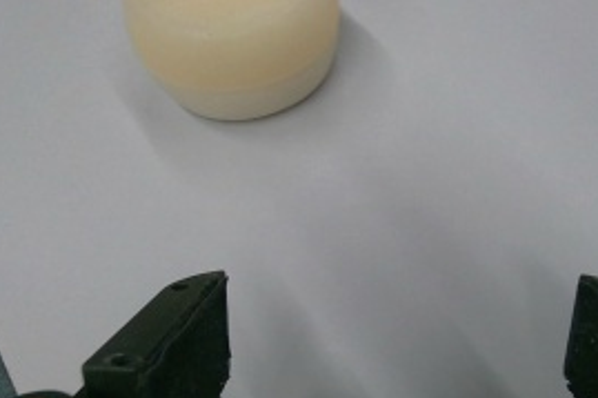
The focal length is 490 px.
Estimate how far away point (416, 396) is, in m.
0.121
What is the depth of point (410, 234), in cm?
14.0
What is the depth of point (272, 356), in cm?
12.7
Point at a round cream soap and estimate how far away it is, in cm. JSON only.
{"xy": [234, 52], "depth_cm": 13.7}
